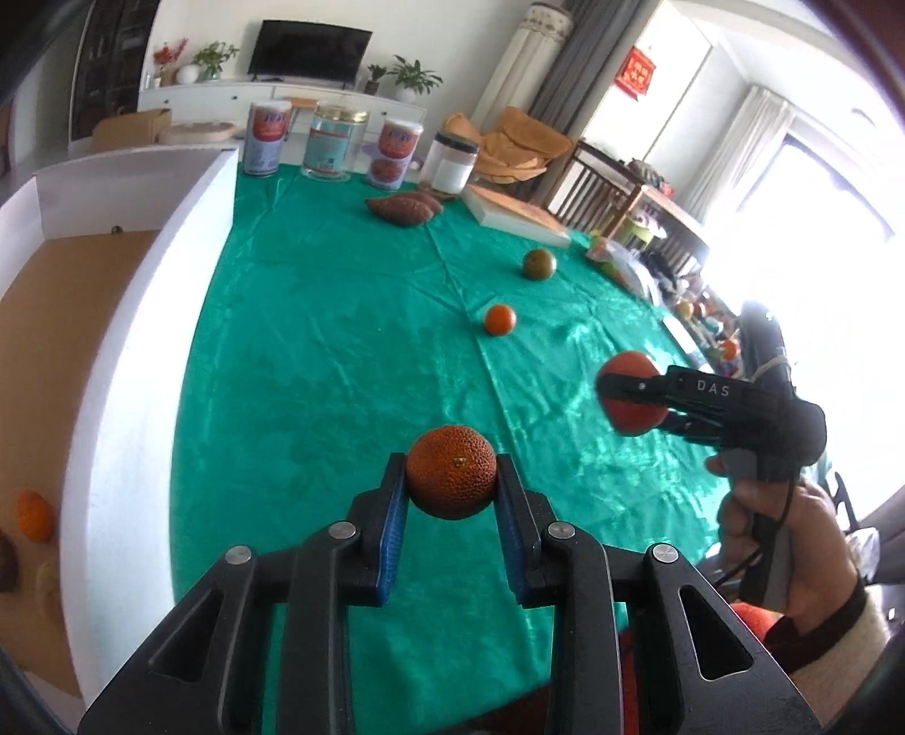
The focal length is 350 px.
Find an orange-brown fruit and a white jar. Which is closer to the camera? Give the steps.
Orange-brown fruit: pixel (451, 465), depth ≈ 10.4 cm
White jar: pixel (451, 161), depth ≈ 52.1 cm
Depths: 10.4 < 52.1
Answer: orange-brown fruit
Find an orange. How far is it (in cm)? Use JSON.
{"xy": [501, 317], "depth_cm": 35.5}
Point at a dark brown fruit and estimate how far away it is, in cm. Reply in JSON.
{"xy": [406, 212], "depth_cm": 43.5}
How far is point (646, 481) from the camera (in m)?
0.320
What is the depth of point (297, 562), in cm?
6.2
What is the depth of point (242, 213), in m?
0.349
